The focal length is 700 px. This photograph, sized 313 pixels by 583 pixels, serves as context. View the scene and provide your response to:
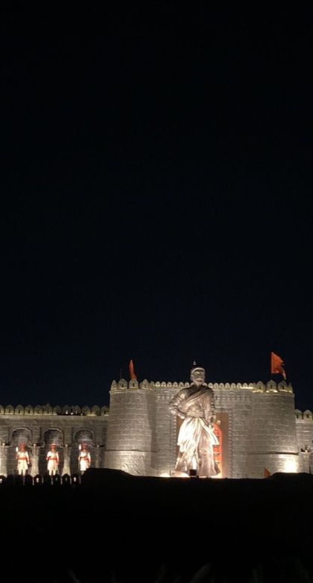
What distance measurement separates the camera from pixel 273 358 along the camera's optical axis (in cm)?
3227

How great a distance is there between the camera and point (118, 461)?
28.7 meters

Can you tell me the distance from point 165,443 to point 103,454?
9.82ft

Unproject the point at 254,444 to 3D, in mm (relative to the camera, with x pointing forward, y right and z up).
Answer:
(29409, 4113, -6481)

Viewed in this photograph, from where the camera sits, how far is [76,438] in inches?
1217

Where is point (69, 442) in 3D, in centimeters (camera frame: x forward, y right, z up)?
(3077, -386, -671)

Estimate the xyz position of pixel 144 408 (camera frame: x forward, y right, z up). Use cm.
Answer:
(2933, -51, -493)

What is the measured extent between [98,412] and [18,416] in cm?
355

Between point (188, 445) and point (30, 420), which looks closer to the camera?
point (188, 445)

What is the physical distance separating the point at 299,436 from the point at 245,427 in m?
2.90

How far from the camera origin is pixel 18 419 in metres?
31.0

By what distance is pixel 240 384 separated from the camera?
100.0 ft

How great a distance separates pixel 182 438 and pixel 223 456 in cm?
1084

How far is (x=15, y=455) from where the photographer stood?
30691 millimetres

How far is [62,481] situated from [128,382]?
11987 millimetres

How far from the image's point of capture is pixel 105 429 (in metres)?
31.0

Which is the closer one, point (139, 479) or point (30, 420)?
point (139, 479)

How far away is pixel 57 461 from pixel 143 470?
3.78m

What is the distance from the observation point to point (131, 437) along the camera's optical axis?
94.6 ft

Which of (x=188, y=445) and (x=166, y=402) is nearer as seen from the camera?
(x=188, y=445)

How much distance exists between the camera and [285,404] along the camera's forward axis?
30136 millimetres
